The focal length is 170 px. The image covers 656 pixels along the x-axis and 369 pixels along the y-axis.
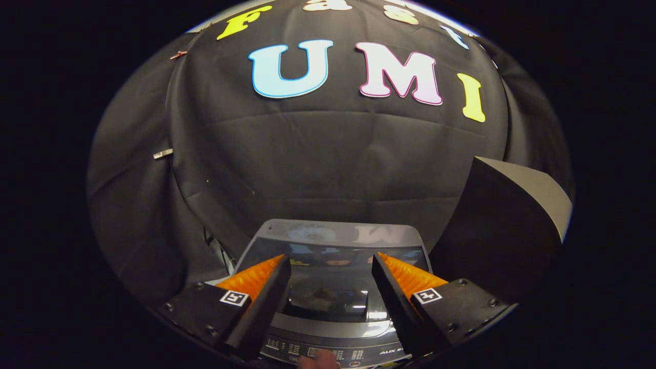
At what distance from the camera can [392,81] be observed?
1.515 ft

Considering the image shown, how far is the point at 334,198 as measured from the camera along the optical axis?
0.694 m

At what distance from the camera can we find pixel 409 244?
0.962 feet

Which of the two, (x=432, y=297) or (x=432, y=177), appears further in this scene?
(x=432, y=177)

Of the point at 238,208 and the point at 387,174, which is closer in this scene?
the point at 387,174

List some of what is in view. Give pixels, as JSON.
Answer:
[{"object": "grey top-loading washing machine", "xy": [333, 236]}]

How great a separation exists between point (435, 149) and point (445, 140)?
74mm

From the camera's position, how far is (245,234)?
84.5 centimetres

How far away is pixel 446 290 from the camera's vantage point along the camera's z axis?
0.209 feet

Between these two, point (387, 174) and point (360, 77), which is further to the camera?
point (387, 174)

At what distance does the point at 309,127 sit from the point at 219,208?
0.676 metres

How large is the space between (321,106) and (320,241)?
0.494m

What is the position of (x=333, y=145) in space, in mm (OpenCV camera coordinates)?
(6, -192, 588)

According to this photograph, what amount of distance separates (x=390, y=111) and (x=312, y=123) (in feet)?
0.962

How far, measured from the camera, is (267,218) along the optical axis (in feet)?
2.445

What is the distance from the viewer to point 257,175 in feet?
2.070

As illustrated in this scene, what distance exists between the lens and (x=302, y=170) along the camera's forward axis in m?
0.632

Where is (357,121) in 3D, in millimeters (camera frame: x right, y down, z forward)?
(93, -285, 546)
